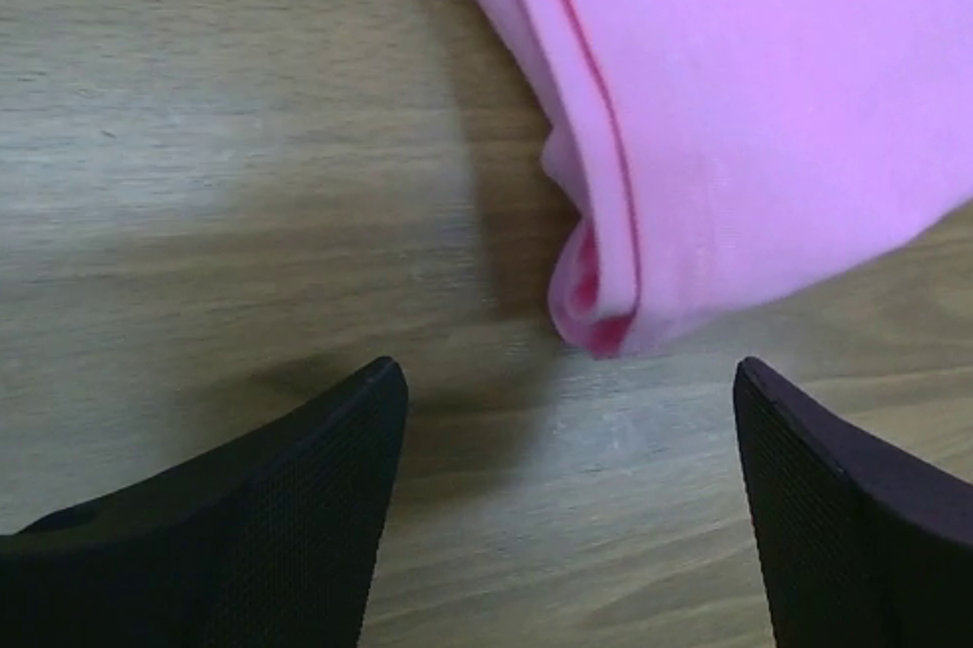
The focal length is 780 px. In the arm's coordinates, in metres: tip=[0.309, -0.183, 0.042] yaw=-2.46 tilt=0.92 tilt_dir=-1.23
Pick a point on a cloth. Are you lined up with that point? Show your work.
Cloth: at (797, 22)
Spot straight below the gripper: (520, 361)
Error right in the image ≈ 0.064 m
Error up in the image ≈ 0.078 m
Image right, in the arm's axes = (cos(yaw), sin(yaw)) = (cos(-2.46), sin(-2.46)) = (-0.777, -0.630)
Image up, in the arm's axes = (-sin(yaw), cos(yaw)) = (0.630, -0.777)
Move = error right × image right + error up × image up = 0.064 × (-0.777, -0.630) + 0.078 × (0.630, -0.777) = (-0.001, -0.101) m
Target = tip + move = (0.309, -0.183) + (-0.001, -0.101) = (0.308, -0.284) m
Distance to move = √((-0.001)² + (-0.101)²) = 0.101 m
Lined up (within 0.02 m)? 0.101 ≥ 0.02, so no
